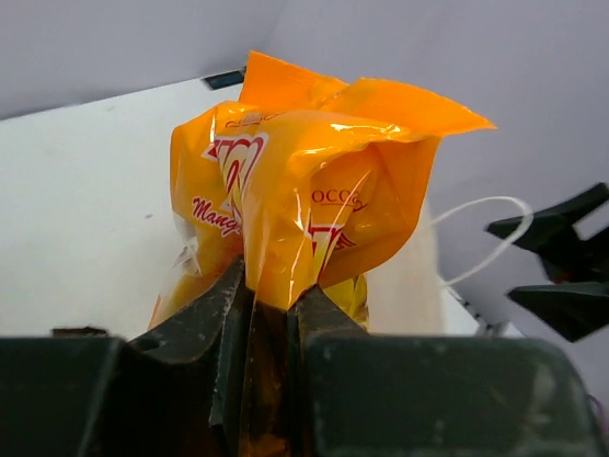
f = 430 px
- does the spot at pixel [543, 171] sit closer to the lens than the spot at pixel [262, 424] does
Options: Yes | No
- No
- Compute the depth of the spot at pixel [241, 328] in camera coordinates.
Options: 4.7 cm | 9.8 cm | 20.4 cm | 2.3 cm
- 9.8 cm
- Which is farther out, the spot at pixel [118, 132] or the spot at pixel [497, 192]?
Options: the spot at pixel [497, 192] | the spot at pixel [118, 132]
- the spot at pixel [497, 192]
- How far does the spot at pixel [302, 255] lie from the point of view of this shot?
Options: 11.0 cm | 19.0 cm
- 11.0 cm
- how far away is the spot at pixel [302, 255] from the spot at pixel [494, 23]
Options: 23.3 cm | 13.5 cm | 69.9 cm | 40.3 cm
- 69.9 cm
- Give the depth of the spot at pixel [494, 23] relative to the camera.
Options: 158.8 cm | 65.8 cm | 102.2 cm | 42.3 cm
- 65.8 cm
